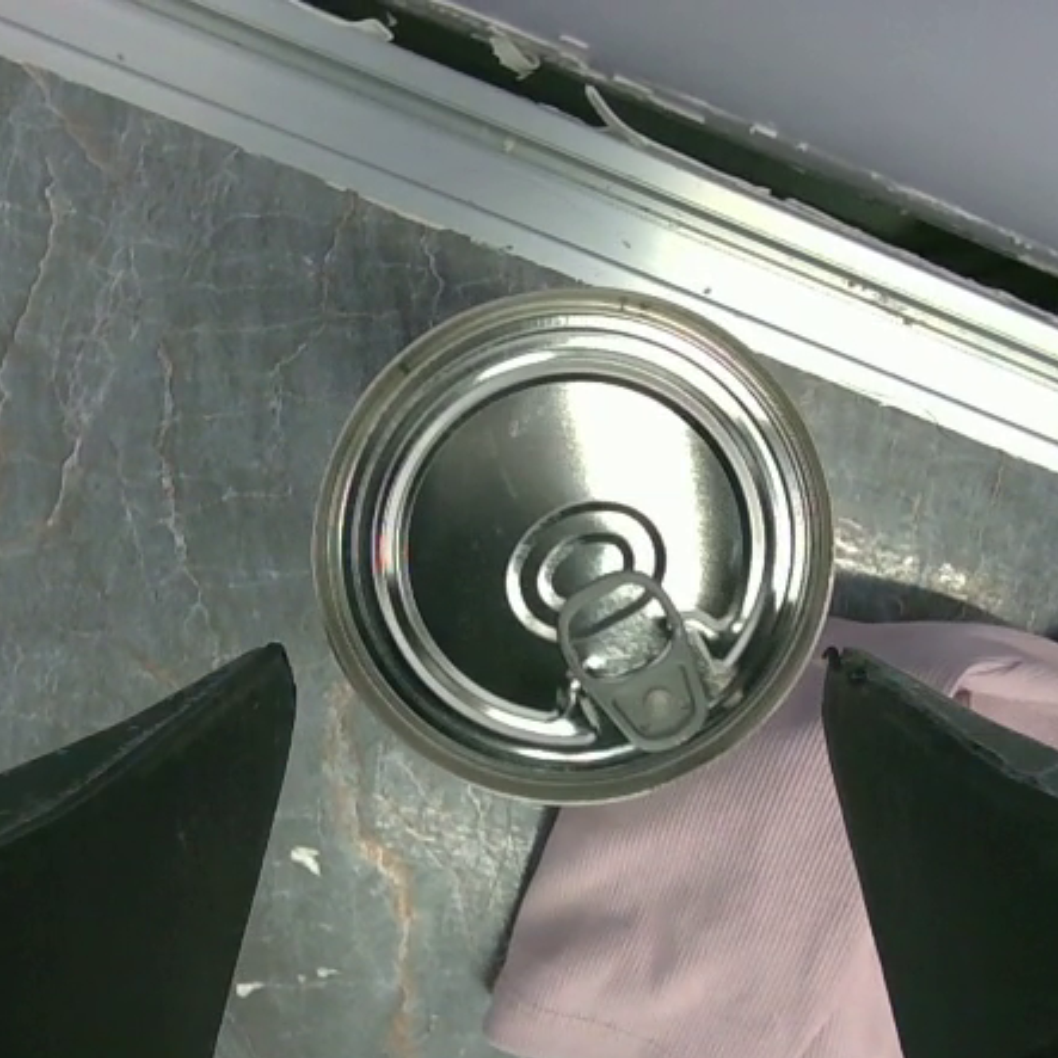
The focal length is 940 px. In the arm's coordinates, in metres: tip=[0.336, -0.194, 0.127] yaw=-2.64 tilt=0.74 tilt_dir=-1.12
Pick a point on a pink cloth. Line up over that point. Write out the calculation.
Pink cloth: pixel (691, 956)
Going straight down, the gripper lands at: (552, 668)
Gap right in the image ≈ 0.039 m
Gap up in the image ≈ -0.098 m
Image right, in the arm's axes = (cos(yaw), sin(yaw)) = (cos(-2.64), sin(-2.64)) = (-0.877, -0.481)
Image up, in the arm's axes = (-sin(yaw), cos(yaw)) = (0.481, -0.877)
Move = gap right * image right + gap up * image up = 0.039 * (-0.877, -0.481) + (-0.098) * (0.481, -0.877) = (-0.081, 0.067) m
Target = tip + move = (0.336, -0.194) + (-0.081, 0.067) = (0.255, -0.127) m
Distance to move = sqrt((-0.081)^2 + 0.067^2) = 0.105 m
Already lined up (within 0.02 m)? 0.105 >= 0.02, so no
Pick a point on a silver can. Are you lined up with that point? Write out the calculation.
Silver can: pixel (574, 538)
Going straight down, the gripper lands at: (552, 668)
Gap right in the image ≈ 0.003 m
Gap up in the image ≈ 0.022 m
Image right, in the arm's axes = (cos(yaw), sin(yaw)) = (cos(-2.64), sin(-2.64)) = (-0.877, -0.481)
Image up, in the arm's axes = (-sin(yaw), cos(yaw)) = (0.481, -0.877)
Move = gap right * image right + gap up * image up = 0.003 * (-0.877, -0.481) + 0.022 * (0.481, -0.877) = (0.008, -0.021) m
Target = tip + move = (0.336, -0.194) + (0.008, -0.021) = (0.344, -0.215) m
Distance to move = sqrt(0.008^2 + (-0.021)^2) = 0.022 m
Lined up (within 0.02 m)? 0.022 >= 0.02, so no
